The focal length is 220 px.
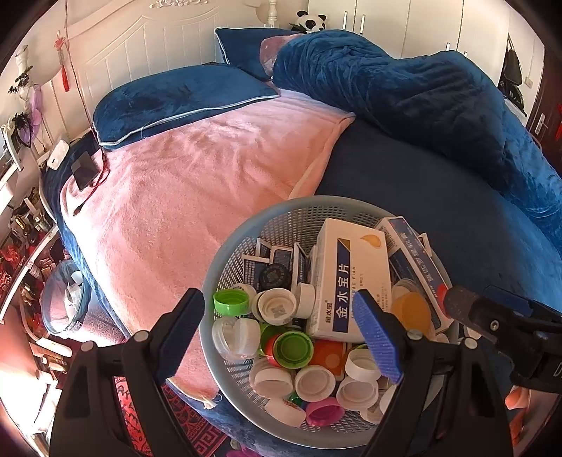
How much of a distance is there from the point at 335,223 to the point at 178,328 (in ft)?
0.519

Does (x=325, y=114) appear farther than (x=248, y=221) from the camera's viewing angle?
Yes

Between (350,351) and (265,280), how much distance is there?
103 millimetres

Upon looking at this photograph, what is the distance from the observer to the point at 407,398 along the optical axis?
0.039 metres

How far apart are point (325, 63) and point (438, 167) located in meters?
0.478

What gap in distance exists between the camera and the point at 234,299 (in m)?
0.169

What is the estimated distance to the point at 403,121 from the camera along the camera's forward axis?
0.521 m

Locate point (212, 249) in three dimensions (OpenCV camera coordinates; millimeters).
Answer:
(-93, 23, 288)

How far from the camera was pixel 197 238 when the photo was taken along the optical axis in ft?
0.975

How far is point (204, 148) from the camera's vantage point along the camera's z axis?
447 millimetres

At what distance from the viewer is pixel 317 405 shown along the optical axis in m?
0.122

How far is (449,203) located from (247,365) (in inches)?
20.31

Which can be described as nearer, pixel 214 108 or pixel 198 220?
pixel 198 220

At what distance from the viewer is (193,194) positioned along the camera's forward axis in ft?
1.145

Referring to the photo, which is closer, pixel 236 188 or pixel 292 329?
pixel 292 329

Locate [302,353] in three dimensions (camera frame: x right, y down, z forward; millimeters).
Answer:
(17, 92, 146)

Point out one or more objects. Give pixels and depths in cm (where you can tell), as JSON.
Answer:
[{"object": "pink blanket", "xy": [197, 183], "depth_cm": 36.6}, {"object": "white box", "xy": [351, 278], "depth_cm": 16.2}, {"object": "grey-blue basket", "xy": [225, 253], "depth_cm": 20.1}, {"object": "red patterned rug", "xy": [190, 436]}, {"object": "orange cap", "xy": [411, 313], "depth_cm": 13.4}, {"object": "green cap", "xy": [231, 303], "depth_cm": 16.2}]

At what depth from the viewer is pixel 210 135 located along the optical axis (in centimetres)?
49.2
